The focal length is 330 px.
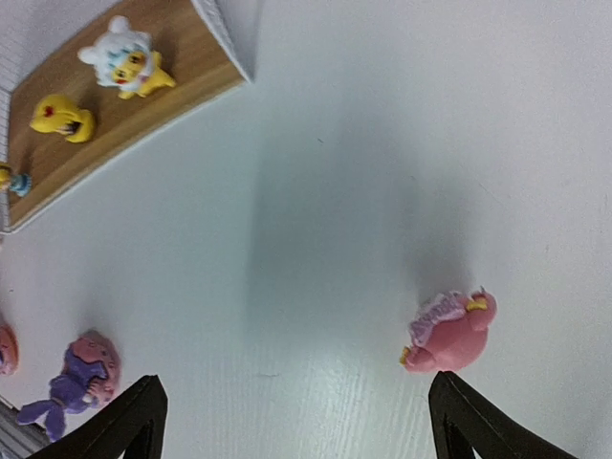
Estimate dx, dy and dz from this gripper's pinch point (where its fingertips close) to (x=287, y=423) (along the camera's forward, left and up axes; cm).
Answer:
(11.1, 0.8, -8.4)

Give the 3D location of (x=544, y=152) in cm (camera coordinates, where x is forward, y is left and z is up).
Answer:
(19.1, -18.0, 5.7)

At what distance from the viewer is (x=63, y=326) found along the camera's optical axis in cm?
24.4

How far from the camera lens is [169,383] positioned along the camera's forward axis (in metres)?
0.22

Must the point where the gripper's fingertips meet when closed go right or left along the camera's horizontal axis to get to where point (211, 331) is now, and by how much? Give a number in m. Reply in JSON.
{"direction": "left", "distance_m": 0.061}

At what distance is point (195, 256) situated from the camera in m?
0.23

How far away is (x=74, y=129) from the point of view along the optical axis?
22.3cm

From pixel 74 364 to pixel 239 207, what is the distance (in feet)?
0.62

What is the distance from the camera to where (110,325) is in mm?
235

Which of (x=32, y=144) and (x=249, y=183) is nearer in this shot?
(x=249, y=183)

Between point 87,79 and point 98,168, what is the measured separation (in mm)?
98

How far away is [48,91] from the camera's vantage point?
0.865 feet

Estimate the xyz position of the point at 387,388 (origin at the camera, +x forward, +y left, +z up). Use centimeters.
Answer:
(19.6, -5.9, -10.5)

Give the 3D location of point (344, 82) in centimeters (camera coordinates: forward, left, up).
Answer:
(22.0, -3.3, 10.7)

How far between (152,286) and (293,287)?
10.9 cm

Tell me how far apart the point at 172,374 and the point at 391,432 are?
0.543 feet

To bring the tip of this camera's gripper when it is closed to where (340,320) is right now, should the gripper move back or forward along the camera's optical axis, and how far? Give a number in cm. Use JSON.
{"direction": "forward", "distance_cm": 11.2}

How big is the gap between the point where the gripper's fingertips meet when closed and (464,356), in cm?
9.8

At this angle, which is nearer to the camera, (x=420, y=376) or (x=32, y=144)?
(x=420, y=376)

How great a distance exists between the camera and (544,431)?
16.9 centimetres

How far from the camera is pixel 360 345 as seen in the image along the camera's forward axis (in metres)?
0.20

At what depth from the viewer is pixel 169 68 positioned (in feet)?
0.76

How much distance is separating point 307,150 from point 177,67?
13.0cm

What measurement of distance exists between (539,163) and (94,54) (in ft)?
1.06
